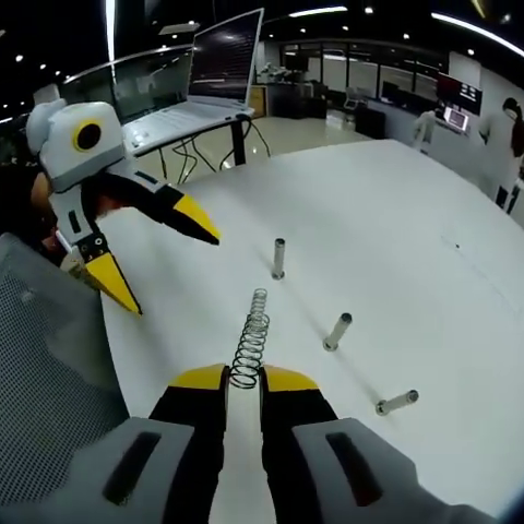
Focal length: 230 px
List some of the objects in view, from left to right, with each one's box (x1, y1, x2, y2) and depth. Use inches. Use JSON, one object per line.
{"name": "metal bolt", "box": [272, 238, 285, 279], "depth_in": 11.2}
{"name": "metal bolt", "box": [323, 313, 353, 352], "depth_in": 8.4}
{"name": "gray mesh chair", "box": [343, 87, 365, 112], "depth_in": 142.7}
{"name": "metal bolt", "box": [376, 390, 419, 416], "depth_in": 6.3}

